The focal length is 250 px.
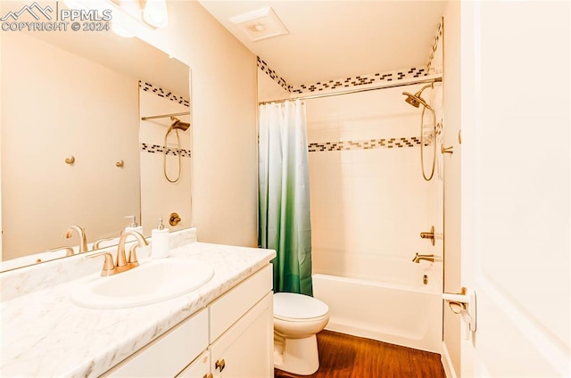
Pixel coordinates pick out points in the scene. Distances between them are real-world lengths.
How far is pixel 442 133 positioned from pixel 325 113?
130 cm

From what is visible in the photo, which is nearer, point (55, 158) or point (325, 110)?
point (55, 158)

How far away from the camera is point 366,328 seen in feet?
6.73

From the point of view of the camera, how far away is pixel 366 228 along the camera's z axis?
2627 mm

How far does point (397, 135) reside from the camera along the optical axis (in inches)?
97.7

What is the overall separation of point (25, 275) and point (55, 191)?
0.93 ft

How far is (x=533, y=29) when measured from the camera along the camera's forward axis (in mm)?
377

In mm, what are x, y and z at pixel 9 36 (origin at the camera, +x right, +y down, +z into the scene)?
(-870, -479, 799)

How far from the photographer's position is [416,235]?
95.8 inches

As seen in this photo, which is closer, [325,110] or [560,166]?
[560,166]

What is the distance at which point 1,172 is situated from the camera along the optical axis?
0.78 meters

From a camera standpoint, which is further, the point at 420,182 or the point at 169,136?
the point at 420,182

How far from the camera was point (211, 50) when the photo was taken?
1.69 meters

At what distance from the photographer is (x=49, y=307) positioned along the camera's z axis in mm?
718

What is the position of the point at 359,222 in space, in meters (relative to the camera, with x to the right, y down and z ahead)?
(0.77, 0.35, 2.65)

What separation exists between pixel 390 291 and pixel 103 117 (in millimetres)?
2158

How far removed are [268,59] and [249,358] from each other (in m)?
2.22

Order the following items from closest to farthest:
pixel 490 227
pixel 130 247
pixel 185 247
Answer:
pixel 490 227, pixel 130 247, pixel 185 247

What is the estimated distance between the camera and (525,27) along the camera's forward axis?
1.30 ft

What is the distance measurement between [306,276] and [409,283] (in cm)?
112

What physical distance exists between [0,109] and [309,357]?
6.20 ft

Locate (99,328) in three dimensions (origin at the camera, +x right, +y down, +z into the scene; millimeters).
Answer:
(-443, 333, 604)

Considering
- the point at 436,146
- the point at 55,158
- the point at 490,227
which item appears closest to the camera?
the point at 490,227
